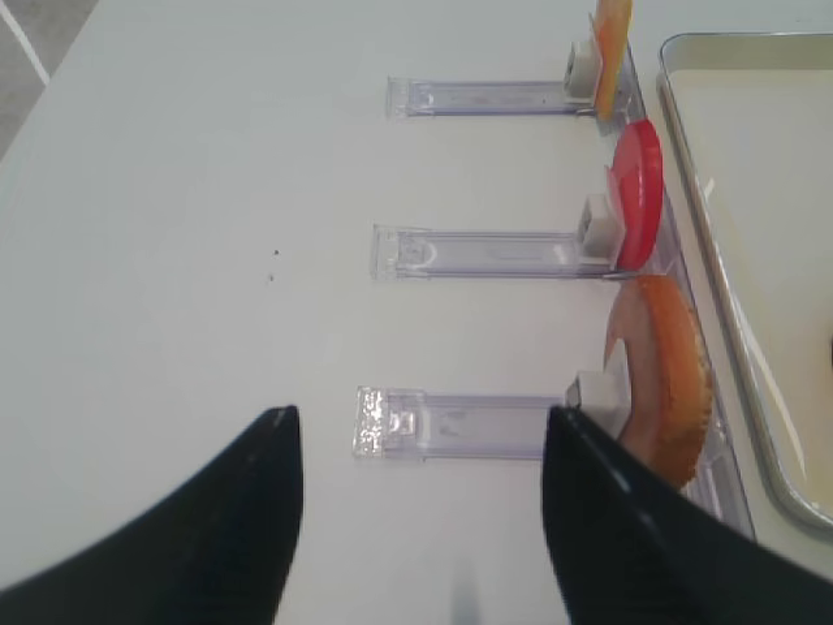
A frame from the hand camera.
<question>Given the gripper's current pointing direction, how far ahead of the fingertips is the tomato slice?
a) 0.33 metres b) 0.48 metres c) 0.22 metres d) 0.15 metres</question>
<answer>c) 0.22 metres</answer>
<question>What left-right shift would put the TCP in line with the tomato slice?
a) left 0.12 metres b) right 0.12 metres</question>
<answer>b) right 0.12 metres</answer>
